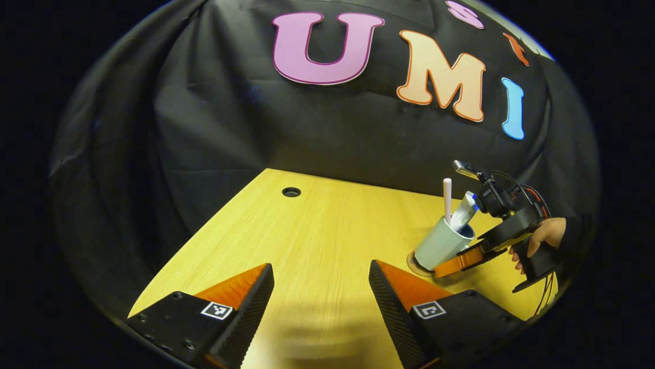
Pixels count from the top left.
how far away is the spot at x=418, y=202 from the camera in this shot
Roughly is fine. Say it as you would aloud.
five hundred seventy millimetres
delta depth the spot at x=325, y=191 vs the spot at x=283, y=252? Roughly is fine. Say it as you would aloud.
two hundred forty-two millimetres
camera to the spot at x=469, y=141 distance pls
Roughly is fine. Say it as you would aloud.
four hundred ninety-one millimetres
